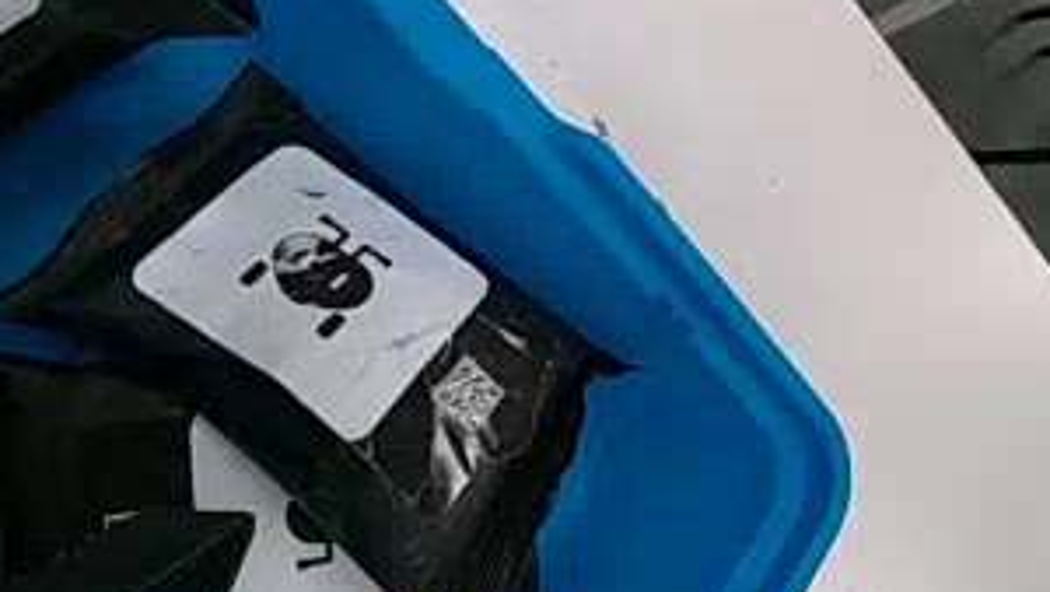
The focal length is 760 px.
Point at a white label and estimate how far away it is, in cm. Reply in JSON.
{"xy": [302, 271], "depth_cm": 17.6}
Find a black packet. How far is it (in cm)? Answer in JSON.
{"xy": [383, 373], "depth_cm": 17.3}
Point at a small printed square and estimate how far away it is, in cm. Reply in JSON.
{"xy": [467, 394], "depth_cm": 17.9}
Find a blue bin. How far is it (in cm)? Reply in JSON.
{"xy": [698, 513], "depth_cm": 21.3}
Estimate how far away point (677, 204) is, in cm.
27.6
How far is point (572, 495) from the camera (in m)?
0.24
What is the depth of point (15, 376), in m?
0.17
